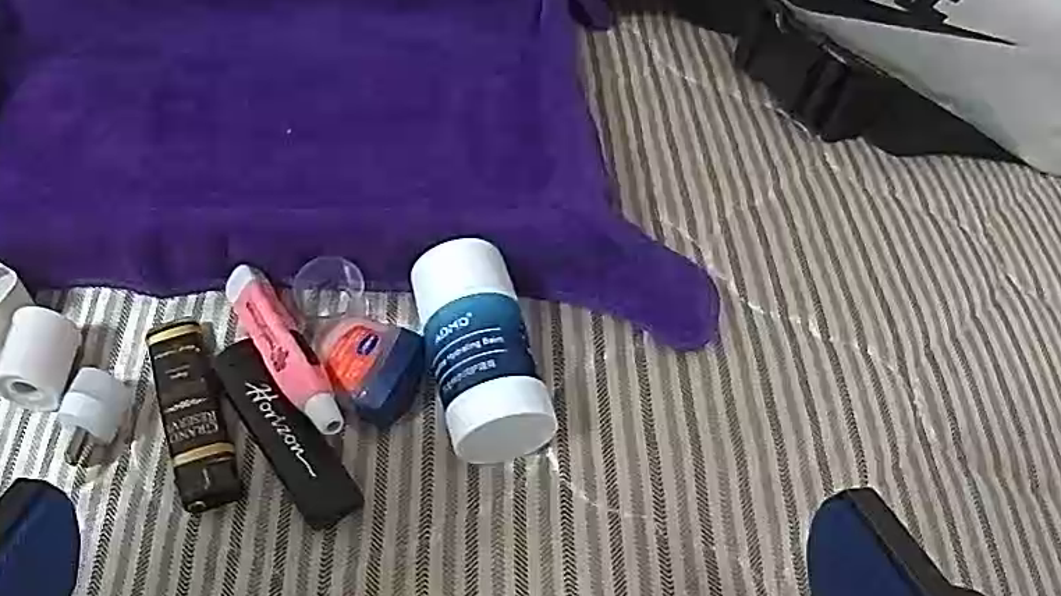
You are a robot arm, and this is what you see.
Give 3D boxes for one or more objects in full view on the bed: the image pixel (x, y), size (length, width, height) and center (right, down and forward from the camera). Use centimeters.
- white blue bottle: [497, 408], [7.5, 3.4, 3.6], [-1.9, 2.1, 30.0] cm
- pink tube: [261, 314], [8.3, 1.6, 2.4], [-8.9, 2.2, 30.1] cm

